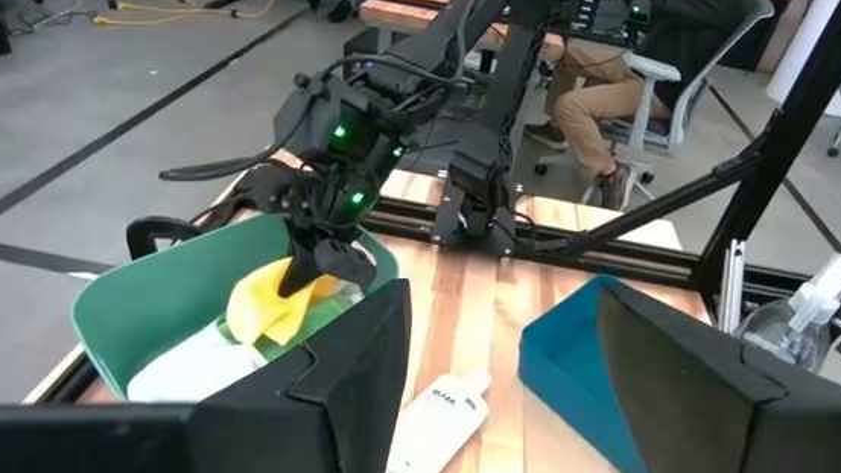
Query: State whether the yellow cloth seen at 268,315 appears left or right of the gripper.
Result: Left
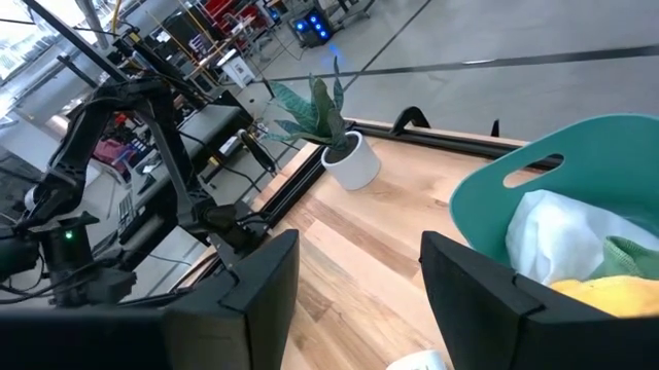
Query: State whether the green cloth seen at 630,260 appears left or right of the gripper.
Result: Right
